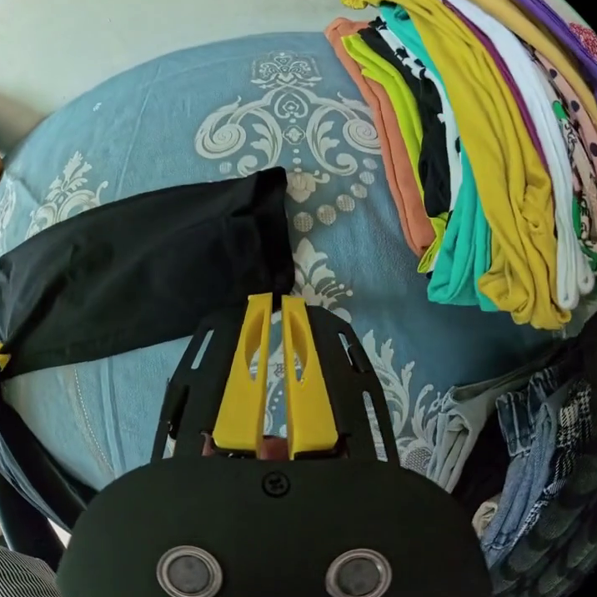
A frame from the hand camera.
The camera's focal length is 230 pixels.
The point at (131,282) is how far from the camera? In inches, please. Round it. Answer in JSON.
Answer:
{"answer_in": 9}
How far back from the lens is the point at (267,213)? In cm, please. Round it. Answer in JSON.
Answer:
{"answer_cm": 23}
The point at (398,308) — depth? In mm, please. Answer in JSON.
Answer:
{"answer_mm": 220}
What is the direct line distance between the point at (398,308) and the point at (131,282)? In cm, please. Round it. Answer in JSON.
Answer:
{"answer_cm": 29}
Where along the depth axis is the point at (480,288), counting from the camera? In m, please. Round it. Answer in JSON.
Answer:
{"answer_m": 0.11}
